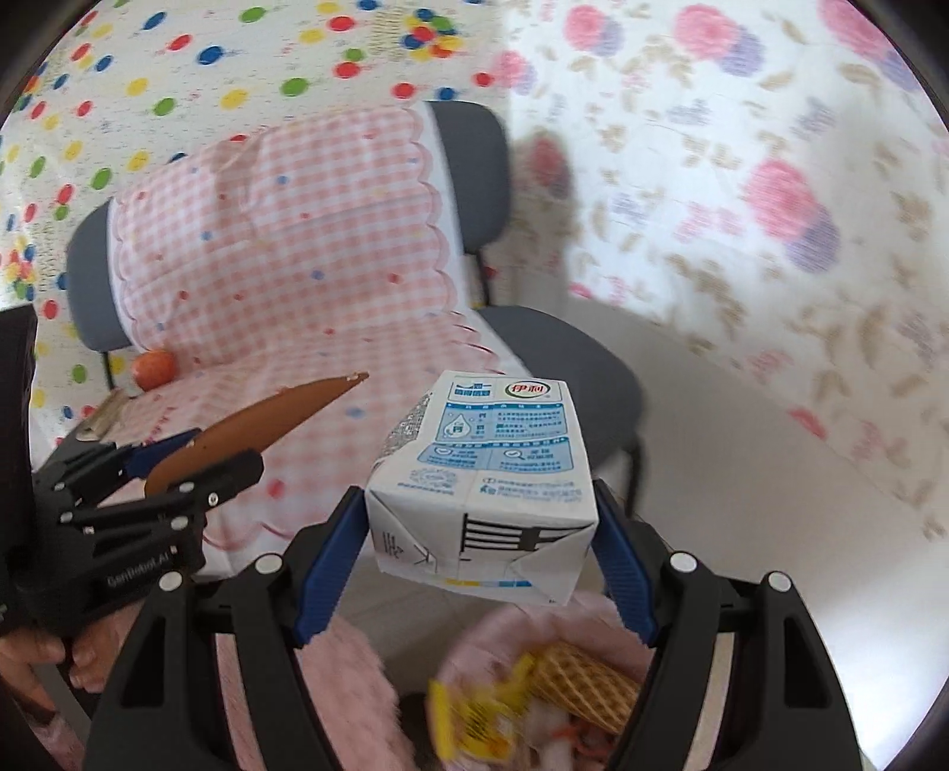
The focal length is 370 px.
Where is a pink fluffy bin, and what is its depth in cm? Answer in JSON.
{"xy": [534, 642], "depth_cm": 37.4}
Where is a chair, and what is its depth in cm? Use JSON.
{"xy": [558, 350], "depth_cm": 39.2}
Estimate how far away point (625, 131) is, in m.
0.443
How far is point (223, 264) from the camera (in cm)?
40.6
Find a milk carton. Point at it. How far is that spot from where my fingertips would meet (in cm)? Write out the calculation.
Where the fingertips would meet: at (476, 500), depth ≈ 12.9 cm
Milk carton: at (484, 487), depth ≈ 10.5 cm
Forward = object depth - fingertip depth = 10.5 - 12.9 = -2.4 cm
Right of the fingertips ≈ 0.2 cm
Down from the fingertips ≈ -1.1 cm
Total distance = √(forward² + right² + down²) = √((-2.4)² + 0.2² + (-1.1)²) = 2.6 cm
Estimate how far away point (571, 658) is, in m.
0.359
